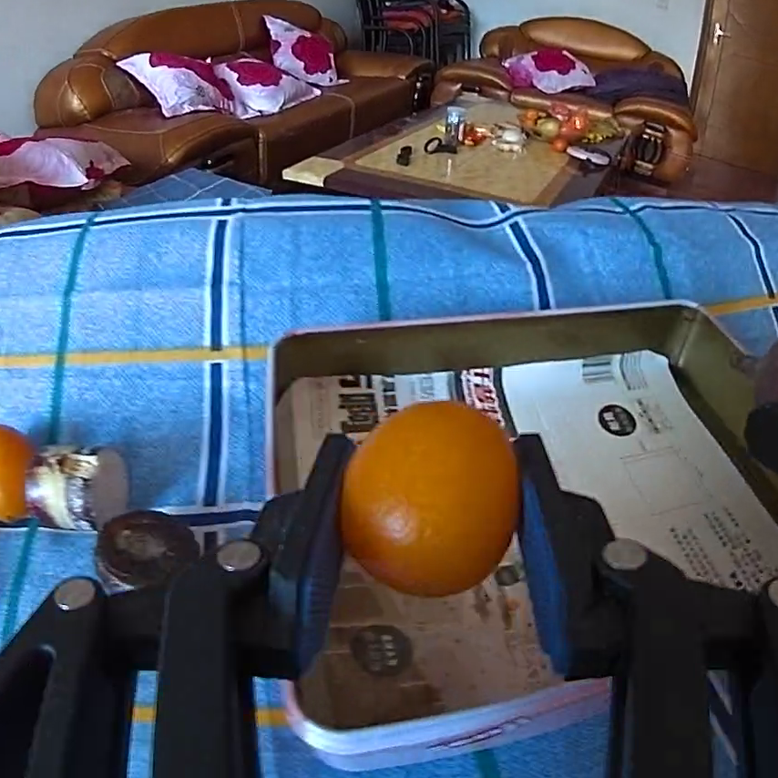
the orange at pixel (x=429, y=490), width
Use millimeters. 33 millimeters.
